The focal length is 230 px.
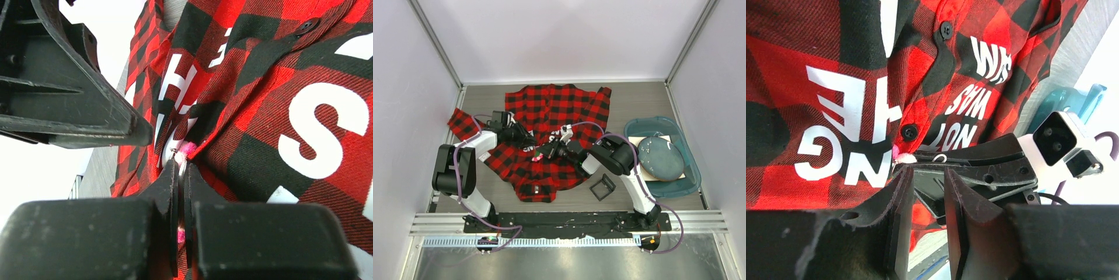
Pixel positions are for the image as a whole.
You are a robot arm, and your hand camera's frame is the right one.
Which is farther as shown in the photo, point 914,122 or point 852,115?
point 914,122

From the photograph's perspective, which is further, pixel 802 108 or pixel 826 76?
pixel 802 108

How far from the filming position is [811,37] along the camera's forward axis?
91mm

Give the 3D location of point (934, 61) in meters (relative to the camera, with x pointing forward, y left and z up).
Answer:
(0.157, -0.001, 0.055)

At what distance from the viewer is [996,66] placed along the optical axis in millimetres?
224

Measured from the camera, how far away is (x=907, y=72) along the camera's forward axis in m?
0.147

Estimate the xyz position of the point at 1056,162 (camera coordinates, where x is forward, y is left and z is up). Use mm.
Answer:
(196, -107, -19)

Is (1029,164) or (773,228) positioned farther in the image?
(1029,164)

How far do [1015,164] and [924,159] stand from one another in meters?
0.079

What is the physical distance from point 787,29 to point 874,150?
6.8cm

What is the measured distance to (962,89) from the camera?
0.198 meters

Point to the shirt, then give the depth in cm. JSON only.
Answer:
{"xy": [990, 35], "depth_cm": 21.9}

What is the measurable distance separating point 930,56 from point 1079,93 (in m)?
0.447

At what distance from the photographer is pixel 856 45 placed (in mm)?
94

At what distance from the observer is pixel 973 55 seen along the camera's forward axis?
0.640 feet

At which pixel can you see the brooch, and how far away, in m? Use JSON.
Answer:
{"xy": [907, 158], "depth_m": 0.172}

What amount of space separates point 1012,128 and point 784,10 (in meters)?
0.322

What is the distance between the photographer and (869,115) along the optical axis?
0.112 m

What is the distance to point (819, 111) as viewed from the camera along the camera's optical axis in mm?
121
